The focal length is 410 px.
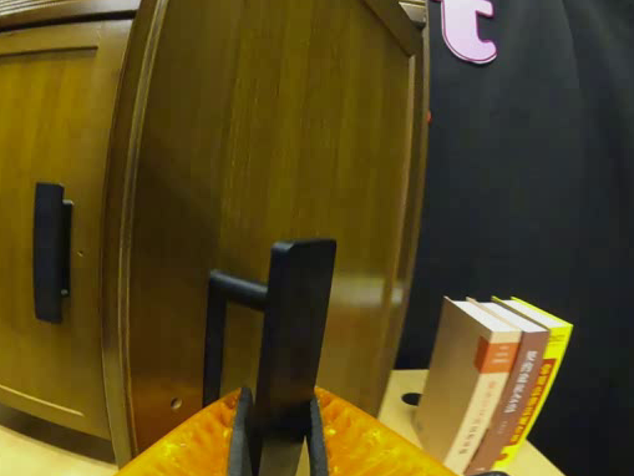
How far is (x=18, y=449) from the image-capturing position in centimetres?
35.4

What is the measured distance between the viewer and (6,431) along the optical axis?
14.93 inches

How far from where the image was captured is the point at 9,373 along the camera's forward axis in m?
0.357

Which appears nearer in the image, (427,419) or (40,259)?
(40,259)

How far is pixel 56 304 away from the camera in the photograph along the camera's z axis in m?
0.315

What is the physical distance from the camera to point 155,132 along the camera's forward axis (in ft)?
0.464

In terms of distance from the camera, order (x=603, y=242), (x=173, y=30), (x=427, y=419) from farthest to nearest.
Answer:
(x=603, y=242)
(x=427, y=419)
(x=173, y=30)

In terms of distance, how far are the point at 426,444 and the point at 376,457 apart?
560 mm

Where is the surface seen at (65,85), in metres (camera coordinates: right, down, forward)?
(-0.259, -0.177, 0.322)

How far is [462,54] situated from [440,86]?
0.139 meters

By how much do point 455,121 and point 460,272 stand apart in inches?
16.44

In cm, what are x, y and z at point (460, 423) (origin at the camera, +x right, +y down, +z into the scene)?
(19.2, 27.5, 44.4)

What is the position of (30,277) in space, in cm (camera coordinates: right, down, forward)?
(-30.4, 5.5, 34.3)

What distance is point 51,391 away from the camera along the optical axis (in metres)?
0.360

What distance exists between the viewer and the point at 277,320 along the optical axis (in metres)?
0.123

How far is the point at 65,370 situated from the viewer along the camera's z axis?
35.6 centimetres

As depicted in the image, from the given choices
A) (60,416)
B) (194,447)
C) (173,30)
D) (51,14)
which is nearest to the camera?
(194,447)

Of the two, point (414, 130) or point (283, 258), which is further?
point (414, 130)

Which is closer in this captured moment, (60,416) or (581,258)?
(60,416)

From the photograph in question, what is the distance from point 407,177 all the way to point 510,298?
2.513ft

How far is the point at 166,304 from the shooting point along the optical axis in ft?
0.515

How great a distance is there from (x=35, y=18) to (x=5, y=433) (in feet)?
2.099

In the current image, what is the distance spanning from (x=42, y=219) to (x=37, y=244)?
28 mm
